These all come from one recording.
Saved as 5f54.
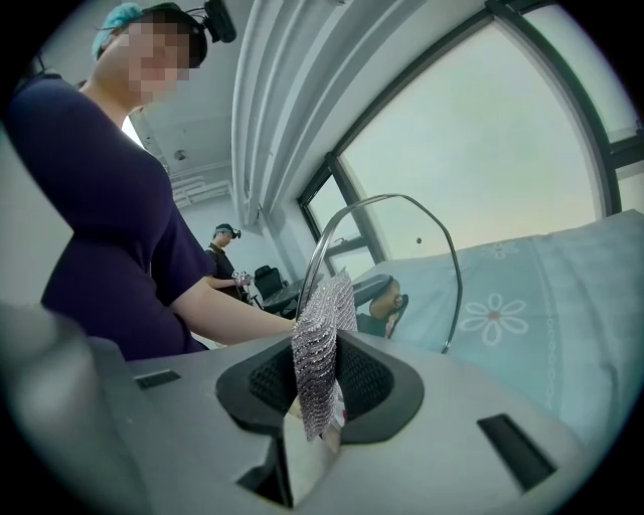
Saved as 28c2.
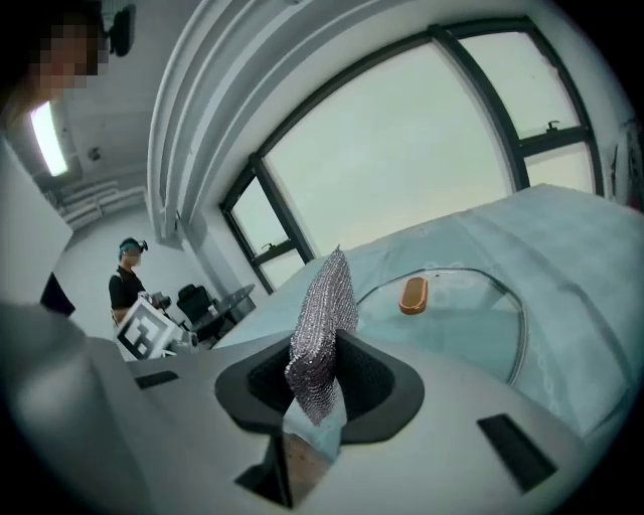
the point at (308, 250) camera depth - 4.6 ft
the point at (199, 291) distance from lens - 6.9 ft
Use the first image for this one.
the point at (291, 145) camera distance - 4.2 ft
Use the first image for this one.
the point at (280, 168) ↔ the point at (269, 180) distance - 0.8 ft
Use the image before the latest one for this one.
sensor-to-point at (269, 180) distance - 5.8 ft
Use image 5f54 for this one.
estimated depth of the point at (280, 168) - 5.3 ft
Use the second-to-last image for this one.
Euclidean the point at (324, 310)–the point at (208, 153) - 9.4 ft
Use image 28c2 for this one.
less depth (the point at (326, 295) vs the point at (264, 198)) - the point at (326, 295)
